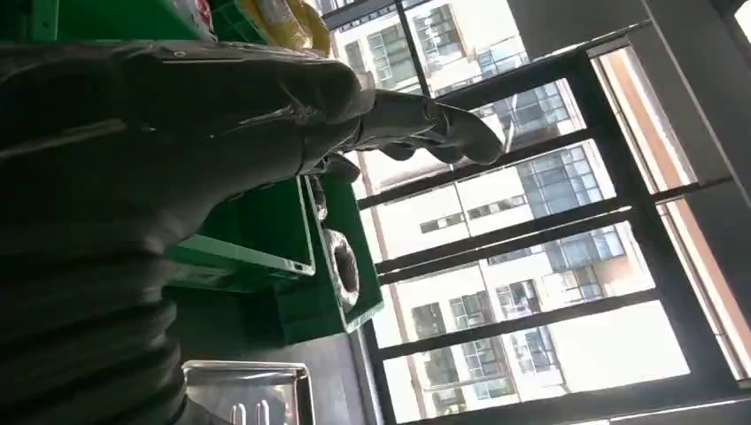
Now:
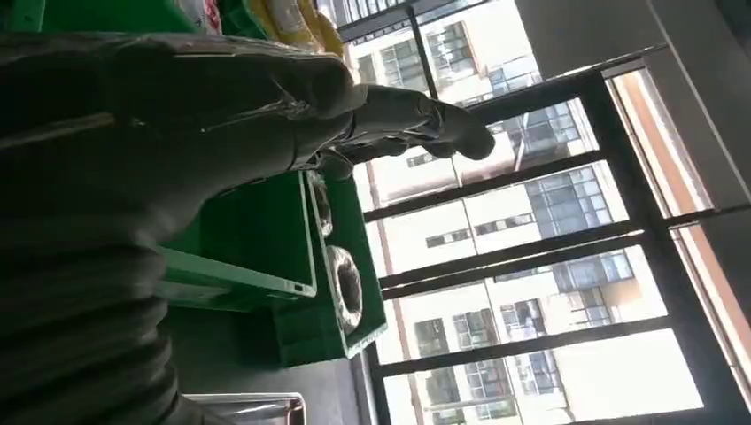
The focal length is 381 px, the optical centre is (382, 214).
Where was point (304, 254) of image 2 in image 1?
[302, 236]
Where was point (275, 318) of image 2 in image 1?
[277, 298]
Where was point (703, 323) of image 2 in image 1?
[690, 294]
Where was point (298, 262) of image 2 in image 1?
[296, 243]
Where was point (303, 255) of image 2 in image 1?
[301, 237]
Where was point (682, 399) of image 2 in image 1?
[671, 367]
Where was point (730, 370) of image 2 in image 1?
[715, 338]
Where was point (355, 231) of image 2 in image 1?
[350, 215]
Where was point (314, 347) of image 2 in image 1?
[315, 324]
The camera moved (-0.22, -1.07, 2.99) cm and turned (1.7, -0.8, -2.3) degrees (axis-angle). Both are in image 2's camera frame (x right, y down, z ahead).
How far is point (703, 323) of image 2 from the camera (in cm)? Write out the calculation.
Same point in image 1: (690, 294)
Lens distortion: small
Without the rotation = (690, 294) rotated by (-1.7, 0.8, 2.3) degrees = (697, 320)
Shift in x = 697 - 703 = -6 px, too small to triangulate
Estimated depth ≈ 196.6 cm
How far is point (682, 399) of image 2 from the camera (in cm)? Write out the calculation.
Same point in image 1: (671, 367)
Lens distortion: small
Without the rotation = (671, 367) rotated by (-1.7, 0.8, 2.3) degrees = (677, 394)
Shift in x = 677 - 682 = -5 px, too small to triangulate
Estimated depth ≈ 194.4 cm
